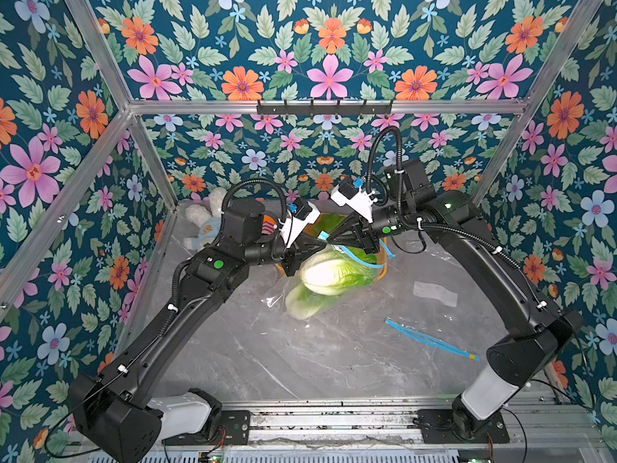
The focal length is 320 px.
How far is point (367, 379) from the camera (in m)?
0.828
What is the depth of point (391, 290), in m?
0.986
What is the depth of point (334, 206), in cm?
59.7
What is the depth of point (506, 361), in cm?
47.6
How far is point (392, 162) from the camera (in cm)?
113.5
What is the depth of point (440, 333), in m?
0.894
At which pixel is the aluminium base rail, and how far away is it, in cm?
(577, 425), 76.7 cm
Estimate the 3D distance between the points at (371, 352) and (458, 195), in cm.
53.2
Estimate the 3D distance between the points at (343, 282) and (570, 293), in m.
0.624
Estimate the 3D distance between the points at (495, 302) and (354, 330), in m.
0.490
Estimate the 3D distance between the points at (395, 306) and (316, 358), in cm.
28.1
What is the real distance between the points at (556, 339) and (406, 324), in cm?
43.9
